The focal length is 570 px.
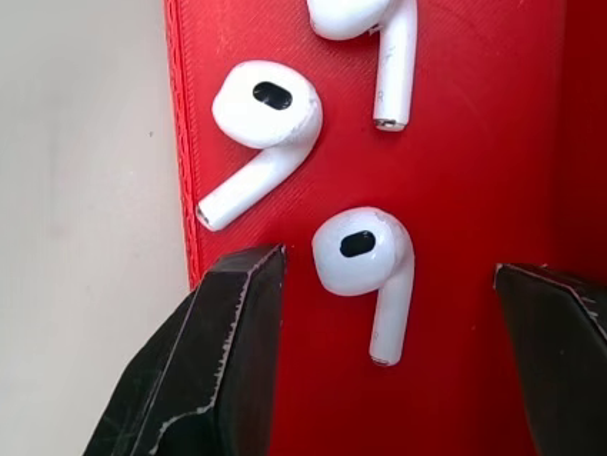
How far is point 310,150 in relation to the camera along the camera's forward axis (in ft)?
0.335

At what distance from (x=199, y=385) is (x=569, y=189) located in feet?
0.231

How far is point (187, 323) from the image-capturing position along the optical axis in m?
0.075

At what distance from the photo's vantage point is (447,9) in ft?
0.318

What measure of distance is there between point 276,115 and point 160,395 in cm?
4.7

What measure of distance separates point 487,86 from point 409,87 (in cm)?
1.5

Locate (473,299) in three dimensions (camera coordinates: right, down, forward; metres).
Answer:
(0.032, 0.014, 0.104)

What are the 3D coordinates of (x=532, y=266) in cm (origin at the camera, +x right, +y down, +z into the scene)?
(4.2, 0.7, 10.1)

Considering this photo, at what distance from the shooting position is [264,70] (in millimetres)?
91

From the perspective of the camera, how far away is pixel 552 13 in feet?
0.316

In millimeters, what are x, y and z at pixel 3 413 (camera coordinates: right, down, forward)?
(-57, 36, 112)

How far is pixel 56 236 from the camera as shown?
0.106 m

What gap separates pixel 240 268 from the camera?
0.094 m

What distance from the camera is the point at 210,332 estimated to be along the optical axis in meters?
0.071

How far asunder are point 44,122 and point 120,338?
0.133ft

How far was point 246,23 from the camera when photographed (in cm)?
9.9

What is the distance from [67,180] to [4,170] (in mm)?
11

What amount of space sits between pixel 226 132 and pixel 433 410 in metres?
0.063
